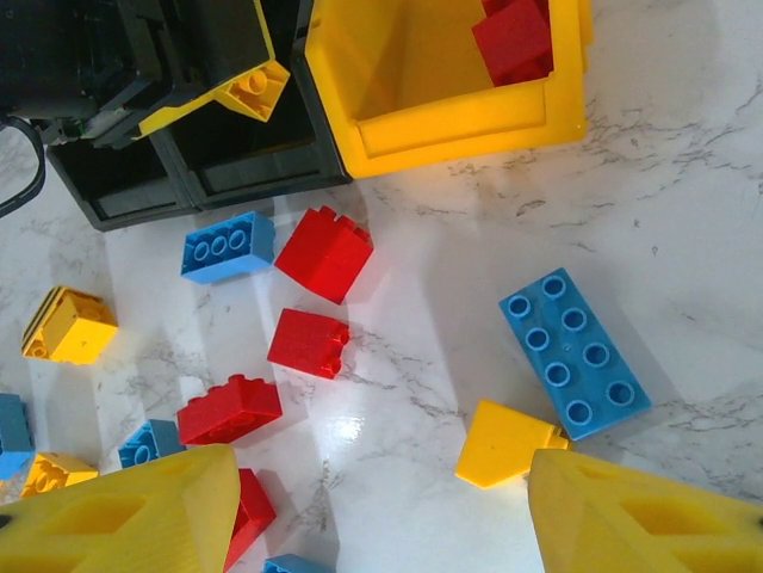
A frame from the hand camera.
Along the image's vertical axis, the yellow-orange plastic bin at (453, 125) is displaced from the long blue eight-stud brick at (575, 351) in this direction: up.
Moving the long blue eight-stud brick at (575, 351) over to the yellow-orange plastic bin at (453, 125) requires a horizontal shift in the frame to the left.
